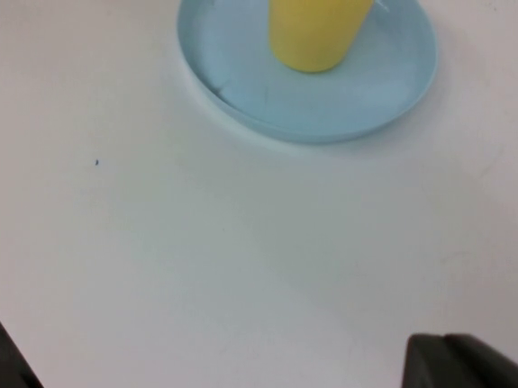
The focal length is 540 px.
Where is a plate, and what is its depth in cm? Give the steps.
Position in the image: (344, 103)
Opposite edges: (192, 71), (435, 71)
Size in the image = 435 - 192 = 243 px
True size ≈ 16.7 cm
Distance from the camera = focal length * true size / size in the image = 540 * 16.7 / 243 = 37.1 cm
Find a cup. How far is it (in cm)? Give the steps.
Position in the image: (313, 31)
Opposite edges: (269, 36), (355, 36)
Size in the image = 355 - 269 = 86 px
True size ≈ 5.6 cm
Distance from the camera = focal length * true size / size in the image = 540 * 5.6 / 86 = 35.2 cm
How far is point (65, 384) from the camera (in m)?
0.281
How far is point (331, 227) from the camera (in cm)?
32.8
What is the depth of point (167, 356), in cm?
28.9
